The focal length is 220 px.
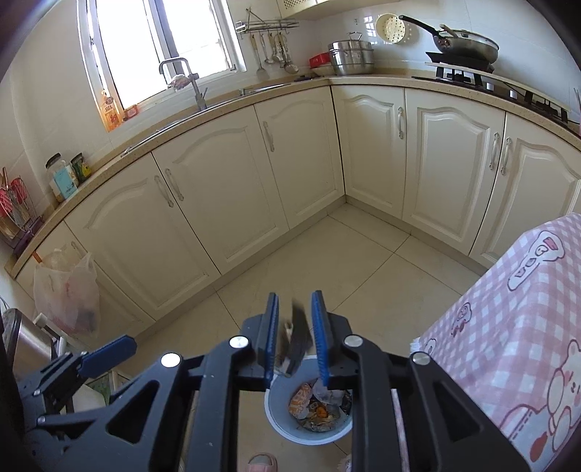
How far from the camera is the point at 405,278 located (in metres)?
0.906

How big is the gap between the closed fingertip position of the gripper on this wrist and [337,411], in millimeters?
673

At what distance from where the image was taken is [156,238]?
764 millimetres

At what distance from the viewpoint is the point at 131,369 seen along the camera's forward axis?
0.789 meters

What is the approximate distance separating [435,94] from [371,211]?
78.5 centimetres

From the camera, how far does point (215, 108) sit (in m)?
0.663

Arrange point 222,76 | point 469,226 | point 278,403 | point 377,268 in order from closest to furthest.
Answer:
1. point 278,403
2. point 469,226
3. point 377,268
4. point 222,76

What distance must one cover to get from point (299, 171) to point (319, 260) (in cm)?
44.4

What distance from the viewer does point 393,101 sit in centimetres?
70.3

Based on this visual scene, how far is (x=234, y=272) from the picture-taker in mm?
1105

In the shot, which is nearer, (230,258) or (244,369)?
(244,369)

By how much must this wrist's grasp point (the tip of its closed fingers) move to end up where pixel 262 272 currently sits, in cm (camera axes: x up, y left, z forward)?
(-11.2, 15.2, 98.7)

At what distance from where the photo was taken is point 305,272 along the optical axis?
1.063 m

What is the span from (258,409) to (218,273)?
64.8 cm

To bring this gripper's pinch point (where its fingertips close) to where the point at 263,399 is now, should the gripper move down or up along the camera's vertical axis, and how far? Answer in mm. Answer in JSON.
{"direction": "down", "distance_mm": 533}

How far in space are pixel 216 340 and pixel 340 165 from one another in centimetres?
110.1

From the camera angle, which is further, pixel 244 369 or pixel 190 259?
pixel 190 259

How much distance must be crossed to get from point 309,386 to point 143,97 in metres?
1.674

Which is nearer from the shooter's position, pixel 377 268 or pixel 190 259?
pixel 190 259

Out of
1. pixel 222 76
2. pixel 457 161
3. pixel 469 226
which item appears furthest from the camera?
pixel 222 76

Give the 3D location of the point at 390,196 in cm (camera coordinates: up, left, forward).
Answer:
(23.8, -49.8, 104.7)

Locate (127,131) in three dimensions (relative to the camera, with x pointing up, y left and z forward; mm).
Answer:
(626, 927, 883)

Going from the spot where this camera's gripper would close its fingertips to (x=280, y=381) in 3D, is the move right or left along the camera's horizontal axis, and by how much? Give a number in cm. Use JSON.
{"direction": "left", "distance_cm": 3.4}

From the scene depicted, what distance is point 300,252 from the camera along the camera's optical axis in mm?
1167

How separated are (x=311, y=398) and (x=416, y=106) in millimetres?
1101

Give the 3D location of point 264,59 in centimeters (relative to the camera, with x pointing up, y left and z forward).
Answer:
(123.0, 18.6, 111.2)

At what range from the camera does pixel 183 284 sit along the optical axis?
3.084 ft
